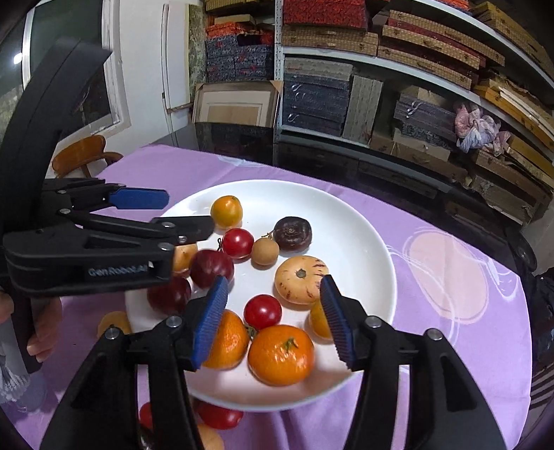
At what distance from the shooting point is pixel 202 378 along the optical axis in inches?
4.94

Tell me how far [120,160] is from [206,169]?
0.298 meters

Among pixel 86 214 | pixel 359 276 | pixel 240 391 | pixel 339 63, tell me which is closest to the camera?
pixel 86 214

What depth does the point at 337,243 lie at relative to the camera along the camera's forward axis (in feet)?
0.779

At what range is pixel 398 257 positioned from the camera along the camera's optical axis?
23.8cm

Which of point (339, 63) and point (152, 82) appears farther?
point (152, 82)

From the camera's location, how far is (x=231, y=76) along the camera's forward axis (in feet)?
4.074

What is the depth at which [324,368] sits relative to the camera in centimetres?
13.4

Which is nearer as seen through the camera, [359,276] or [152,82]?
[359,276]

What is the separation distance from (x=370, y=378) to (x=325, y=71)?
131.7 cm

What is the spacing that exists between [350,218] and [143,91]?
57.11 inches

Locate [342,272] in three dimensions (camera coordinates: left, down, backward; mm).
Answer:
(-68, 49, -215)

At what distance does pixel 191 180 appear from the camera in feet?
1.184

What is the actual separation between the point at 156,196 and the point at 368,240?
0.703ft

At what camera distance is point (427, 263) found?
23.2cm

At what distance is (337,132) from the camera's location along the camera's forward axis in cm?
117.5

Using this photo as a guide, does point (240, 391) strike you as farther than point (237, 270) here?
No

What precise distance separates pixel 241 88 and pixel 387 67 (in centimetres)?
87.2

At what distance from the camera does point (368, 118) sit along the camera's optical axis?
3.429 ft

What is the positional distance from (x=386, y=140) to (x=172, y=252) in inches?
49.18

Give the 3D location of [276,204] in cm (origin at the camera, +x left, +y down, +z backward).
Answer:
(0.1, -2.7, -27.8)

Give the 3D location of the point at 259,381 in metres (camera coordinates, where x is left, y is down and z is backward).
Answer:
(0.013, 0.118, -0.132)

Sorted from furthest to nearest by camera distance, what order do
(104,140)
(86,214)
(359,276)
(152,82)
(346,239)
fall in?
(152,82) → (104,140) → (346,239) → (359,276) → (86,214)
